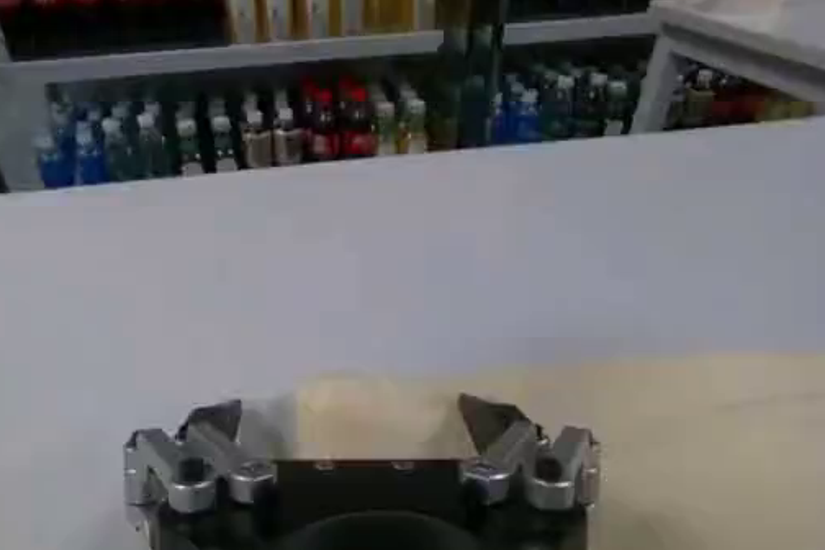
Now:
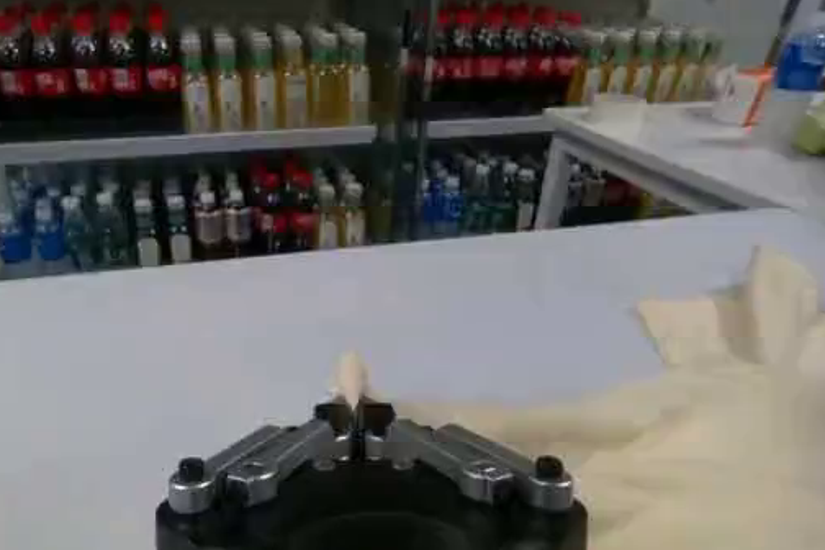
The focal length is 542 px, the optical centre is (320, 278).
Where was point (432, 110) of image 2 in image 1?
[511, 10]
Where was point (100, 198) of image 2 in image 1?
[141, 120]
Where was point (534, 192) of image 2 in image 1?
[625, 107]
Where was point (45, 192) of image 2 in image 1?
[85, 114]
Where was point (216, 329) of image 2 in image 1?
[252, 252]
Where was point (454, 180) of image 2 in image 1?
[531, 96]
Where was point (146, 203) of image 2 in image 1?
[190, 125]
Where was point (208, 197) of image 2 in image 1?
[256, 117]
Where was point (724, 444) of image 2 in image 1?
out of view
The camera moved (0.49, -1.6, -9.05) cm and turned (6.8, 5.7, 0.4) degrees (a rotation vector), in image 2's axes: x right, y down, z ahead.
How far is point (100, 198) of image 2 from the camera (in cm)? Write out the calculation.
Match in image 1: (141, 120)
Lens distortion: small
Without the rotation = (141, 120) rotated by (-6.8, -5.7, -0.4) degrees = (84, 185)
Shift in x = 84 - 100 = -16 px
Pixels from centre = 84 - 320 = -236 px
Depth = (focal length * move right - pixels from centre * move ahead) / shift = (542 * 0.49 - (-236) * (-9.05)) / (-16) = (265.58 - 2135.8) / (-16) = -1870.22 / (-16) = 116.9 cm
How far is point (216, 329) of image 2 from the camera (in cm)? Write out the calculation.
Match in image 1: (252, 252)
Lens distortion: small
Without the rotation = (252, 252) rotated by (-6.8, -5.7, -0.4) degrees = (196, 317)
Shift in x = 196 - 216 = -20 px
Pixels from centre = 196 - 320 = -124 px
Depth = (focal length * move right - pixels from centre * move ahead) / shift = (542 * 0.49 - (-124) * (-9.05)) / (-20) = (265.58 - 1122.2) / (-20) = -856.62 / (-20) = 42.8 cm
